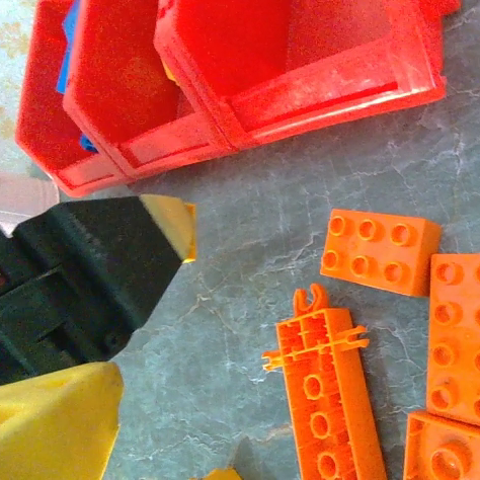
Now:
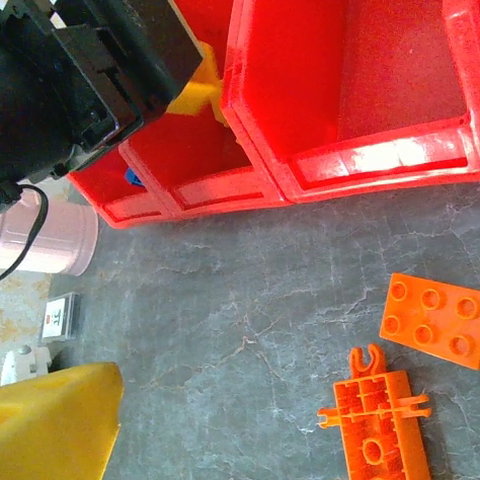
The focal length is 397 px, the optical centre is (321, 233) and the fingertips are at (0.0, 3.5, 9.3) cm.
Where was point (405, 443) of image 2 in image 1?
[344, 374]
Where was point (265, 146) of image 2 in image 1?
[205, 86]
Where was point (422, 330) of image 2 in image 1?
[359, 261]
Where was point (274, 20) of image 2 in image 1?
out of view
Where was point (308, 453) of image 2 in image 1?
[259, 402]
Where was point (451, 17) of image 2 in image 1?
out of view
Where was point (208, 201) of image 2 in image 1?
[158, 157]
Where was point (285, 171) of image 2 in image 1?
[227, 114]
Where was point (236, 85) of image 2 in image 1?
[169, 19]
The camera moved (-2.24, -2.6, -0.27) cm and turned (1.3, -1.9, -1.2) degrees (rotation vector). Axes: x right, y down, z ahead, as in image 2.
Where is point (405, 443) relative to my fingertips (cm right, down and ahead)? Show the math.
In image 1: (344, 374)
Lens distortion: small
Without the rotation = (344, 374) rotated by (-1.3, 1.9, 1.2) degrees = (354, 385)
Shift in y = 385 − 443 = -58 px
Pixels from centre = 385 − 233 = 152 px
Depth = (focal length × move down − pixels from centre × move ahead) / shift = (397 × (-2.6) − 152 × (-0.27)) / (-58) = (-1032.2 − (-41.04)) / (-58) = -991.16 / (-58) = 17.1 cm
Right of the camera = (x − centre x) × depth / focal length = (405 − 321) × 17.1 / 397 = 3.6 cm
Down from the camera = (y − centre y) × depth / focal length = (443 − 233) × 17.1 / 397 = 9.0 cm
Offset = (right, down, depth) − fingertips = (3.6, 9.0, 17.1) − (0.0, 3.5, 9.3) = (3.6, 5.5, 7.8) cm
Would closing now pinch that exact spot? no
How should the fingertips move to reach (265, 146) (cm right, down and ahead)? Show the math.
In image 1: (205, 86)
Lens distortion: small
Without the rotation = (205, 86) rotated by (-1.3, 1.9, 1.2) degrees = (223, 95)
Shift in y = 95 − 146 = -51 px
Pixels from centre = 95 − 233 = -138 px
Depth = (focal length × move down − pixels from centre × move ahead) / shift = (397 × (-2.6) − (-138) × (-0.27)) / (-51) = (-1032.2 − 37.26) / (-51) = -1069.46 / (-51) = 21.0 cm
Right of the camera = (x − centre x) × depth / focal length = (265 − 321) × 21.0 / 397 = -3.0 cm
Down from the camera = (y − centre y) × depth / focal length = (146 − 233) × 21.0 / 397 = -4.6 cm
Offset = (right, down, depth) − fingertips = (-3.0, -4.6, 21.0) − (0.0, 3.5, 9.3) = (-3.0, -8.1, 11.7) cm
Would closing now pinch that exact spot? no
